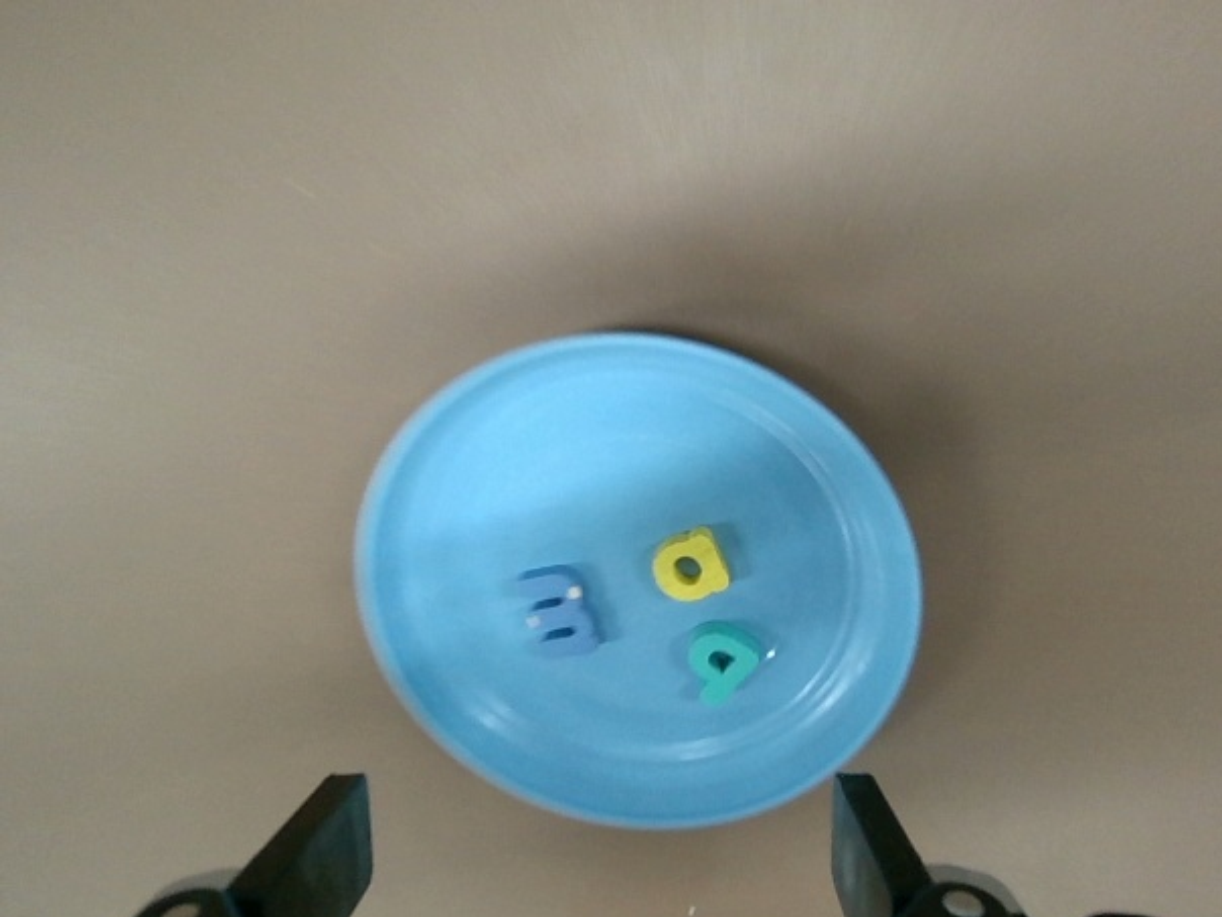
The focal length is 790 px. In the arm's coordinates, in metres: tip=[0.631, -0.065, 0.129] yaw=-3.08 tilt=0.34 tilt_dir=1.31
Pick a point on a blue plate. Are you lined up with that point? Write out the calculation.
Blue plate: pixel (466, 507)
Where the gripper would land: (663, 525)
Error right in the picture ≈ -0.071 m
Error up in the picture ≈ 0.006 m
Picture right, in the arm's axes = (cos(yaw), sin(yaw)) = (cos(-3.08), sin(-3.08)) = (-0.998, -0.062)
Picture up, in the arm's axes = (-sin(yaw), cos(yaw)) = (0.062, -0.998)
Move = error right * picture right + error up * picture up = -0.071 * (-0.998, -0.062) + 0.006 * (0.062, -0.998) = (0.071, -0.002) m
Target = tip + move = (0.631, -0.065) + (0.071, -0.002) = (0.702, -0.067) m
Length of the move = sqrt(0.071^2 + (-0.002)^2) = 0.071 m
Lined up (within 0.02 m)? 0.071 >= 0.02, so no
